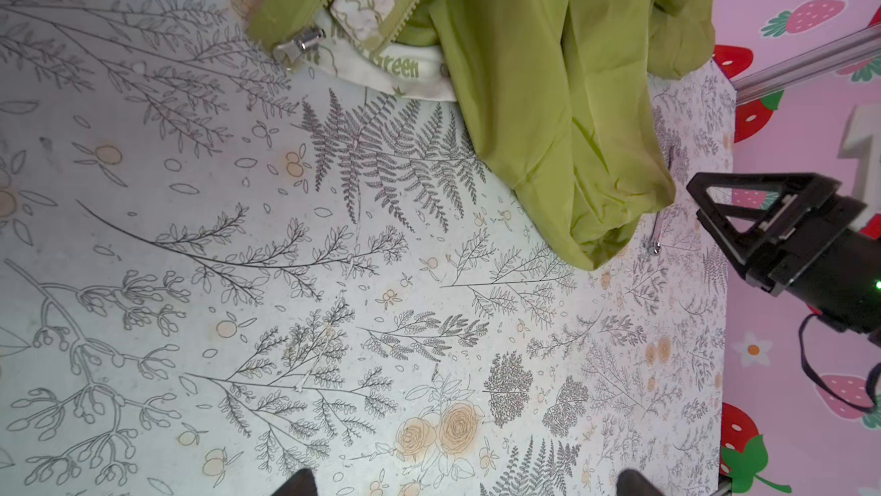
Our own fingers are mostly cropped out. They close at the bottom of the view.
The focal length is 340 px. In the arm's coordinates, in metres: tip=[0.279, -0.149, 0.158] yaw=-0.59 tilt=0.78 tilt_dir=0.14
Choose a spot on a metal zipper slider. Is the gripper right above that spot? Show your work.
Metal zipper slider: at (287, 53)
Where the gripper would land: (325, 385)
Gap right in the picture ≈ -0.026 m
Gap up in the picture ≈ 0.182 m
Picture right, in the arm's axes = (cos(yaw), sin(yaw)) = (cos(-0.59), sin(-0.59)) = (0.831, -0.556)
Picture up, in the arm's axes = (-sin(yaw), cos(yaw)) = (0.556, 0.831)
Move = gap right · picture right + gap up · picture up = -0.026 · (0.831, -0.556) + 0.182 · (0.556, 0.831) = (0.080, 0.166) m
Goal = tip + move = (0.279, -0.149) + (0.080, 0.166) = (0.359, 0.017) m
Length of the move = √(0.080² + 0.166²) = 0.184 m
Lined up (within 0.02 m)? 0.184 ≥ 0.02, so no
